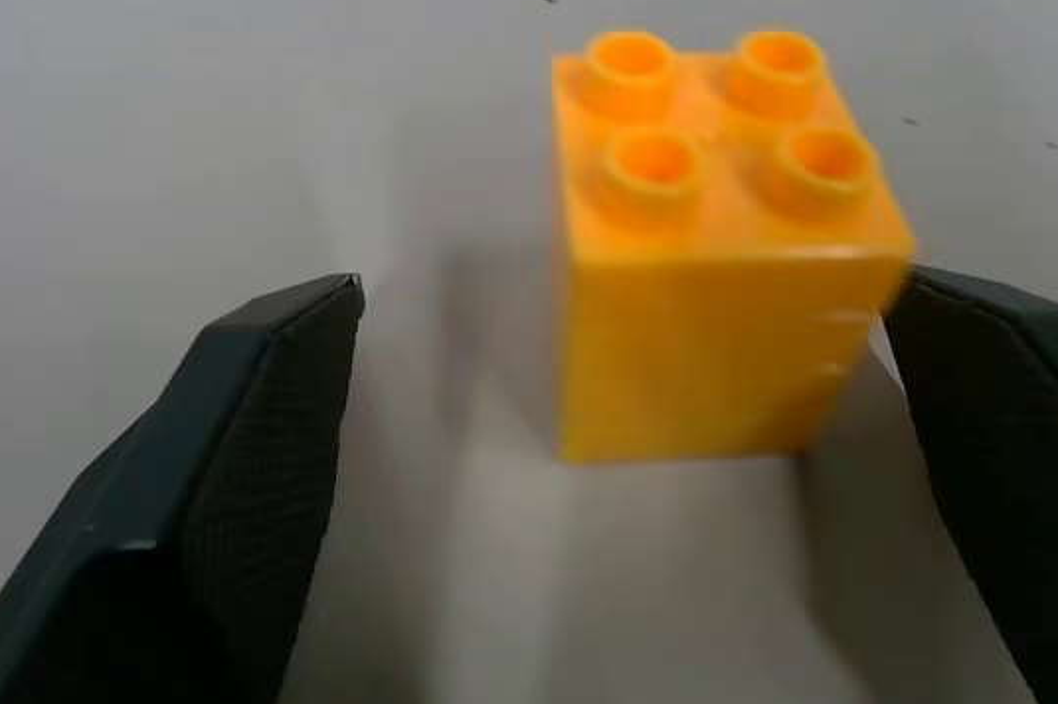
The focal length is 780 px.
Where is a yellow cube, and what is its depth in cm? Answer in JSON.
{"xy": [738, 238], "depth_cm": 7.0}
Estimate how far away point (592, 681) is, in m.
0.08
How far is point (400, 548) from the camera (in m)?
0.09
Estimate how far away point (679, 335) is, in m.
0.08
